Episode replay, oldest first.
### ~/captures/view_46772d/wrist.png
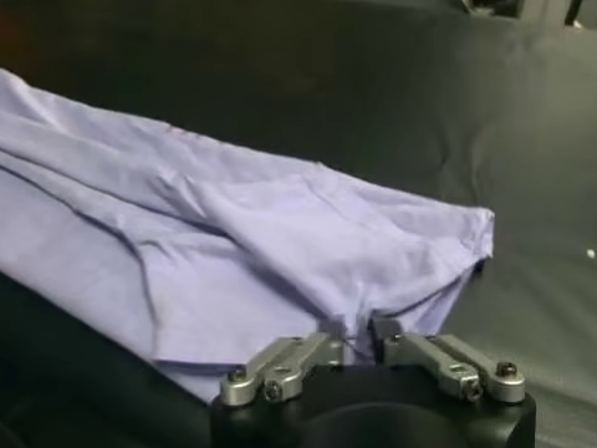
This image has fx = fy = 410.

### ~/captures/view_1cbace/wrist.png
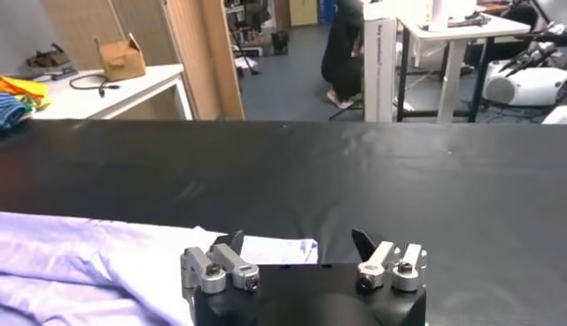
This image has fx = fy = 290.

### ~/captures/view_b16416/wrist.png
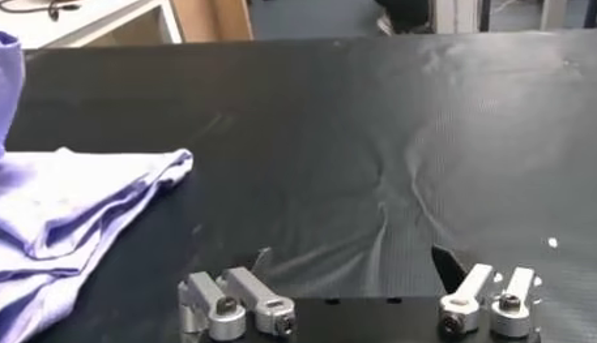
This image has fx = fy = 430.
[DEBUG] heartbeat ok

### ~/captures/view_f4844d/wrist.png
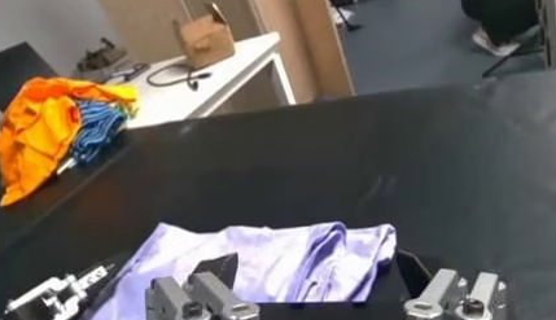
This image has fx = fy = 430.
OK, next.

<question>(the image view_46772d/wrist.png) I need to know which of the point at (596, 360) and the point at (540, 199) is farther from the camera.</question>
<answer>the point at (540, 199)</answer>
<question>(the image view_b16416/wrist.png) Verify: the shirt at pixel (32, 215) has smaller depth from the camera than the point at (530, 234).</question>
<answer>no</answer>
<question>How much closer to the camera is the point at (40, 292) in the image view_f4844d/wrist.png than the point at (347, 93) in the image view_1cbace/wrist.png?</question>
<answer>2.267 meters</answer>
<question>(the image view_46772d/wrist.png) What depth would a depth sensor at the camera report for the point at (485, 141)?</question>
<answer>about 0.367 meters</answer>
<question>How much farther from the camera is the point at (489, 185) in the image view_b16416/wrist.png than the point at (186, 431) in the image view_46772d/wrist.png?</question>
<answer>0.055 meters</answer>
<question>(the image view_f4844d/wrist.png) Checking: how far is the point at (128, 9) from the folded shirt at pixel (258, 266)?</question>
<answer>about 2.477 meters</answer>
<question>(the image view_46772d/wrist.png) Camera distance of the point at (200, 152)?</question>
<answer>about 0.361 meters</answer>
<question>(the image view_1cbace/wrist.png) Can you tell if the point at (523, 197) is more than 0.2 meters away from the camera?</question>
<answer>yes</answer>
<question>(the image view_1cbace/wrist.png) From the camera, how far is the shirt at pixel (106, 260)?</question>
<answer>about 0.316 meters</answer>
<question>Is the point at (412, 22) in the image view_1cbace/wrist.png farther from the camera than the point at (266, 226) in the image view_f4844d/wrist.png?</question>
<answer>yes</answer>
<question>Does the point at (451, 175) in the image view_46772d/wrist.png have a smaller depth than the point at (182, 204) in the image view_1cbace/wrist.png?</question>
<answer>yes</answer>
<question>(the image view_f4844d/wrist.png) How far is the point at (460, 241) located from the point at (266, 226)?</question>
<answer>about 0.215 meters</answer>
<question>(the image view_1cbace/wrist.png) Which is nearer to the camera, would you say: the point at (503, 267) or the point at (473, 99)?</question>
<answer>the point at (503, 267)</answer>
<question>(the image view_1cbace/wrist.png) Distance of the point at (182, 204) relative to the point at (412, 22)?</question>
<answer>about 1.341 meters</answer>
